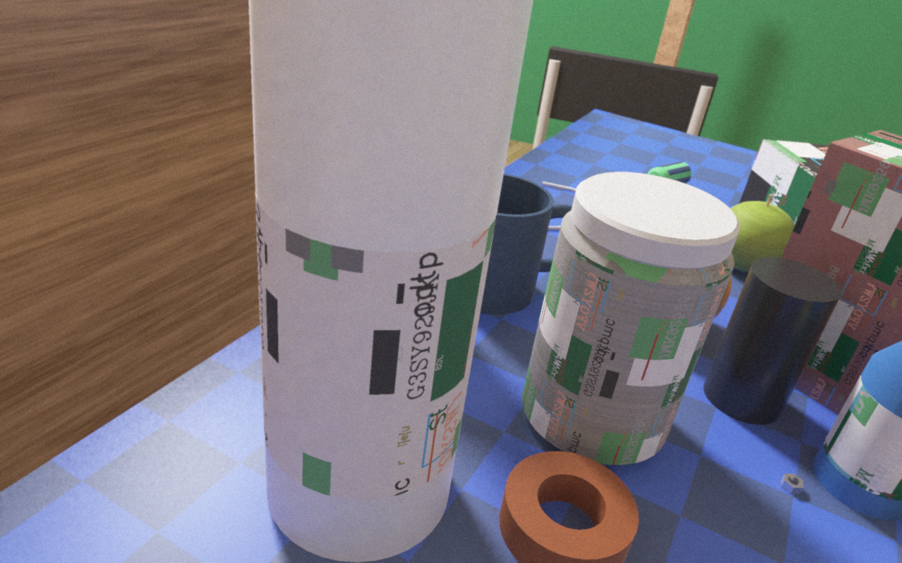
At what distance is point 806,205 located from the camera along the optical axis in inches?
15.90

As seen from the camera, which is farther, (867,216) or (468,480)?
(867,216)

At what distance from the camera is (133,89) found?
23.84 inches

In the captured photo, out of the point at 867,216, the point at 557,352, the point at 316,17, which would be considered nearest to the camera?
the point at 316,17

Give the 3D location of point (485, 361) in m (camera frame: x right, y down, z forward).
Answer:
(0.022, 0.050, 0.423)

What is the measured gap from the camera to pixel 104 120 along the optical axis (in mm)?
591

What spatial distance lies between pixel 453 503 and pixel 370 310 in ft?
0.47

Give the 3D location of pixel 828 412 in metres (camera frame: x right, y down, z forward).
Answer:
(0.236, 0.082, 0.421)

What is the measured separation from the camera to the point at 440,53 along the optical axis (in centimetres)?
18.3

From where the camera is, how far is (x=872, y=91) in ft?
10.33

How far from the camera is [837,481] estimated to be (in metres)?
0.36

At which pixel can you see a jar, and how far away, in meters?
(626, 314), 0.304 meters

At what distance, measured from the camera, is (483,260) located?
24.3cm

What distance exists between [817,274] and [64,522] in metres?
0.40

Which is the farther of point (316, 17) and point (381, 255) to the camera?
point (381, 255)

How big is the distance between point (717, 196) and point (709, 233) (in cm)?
45.5

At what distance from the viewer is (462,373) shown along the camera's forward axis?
0.27 m

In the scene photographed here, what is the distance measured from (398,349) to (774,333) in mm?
240
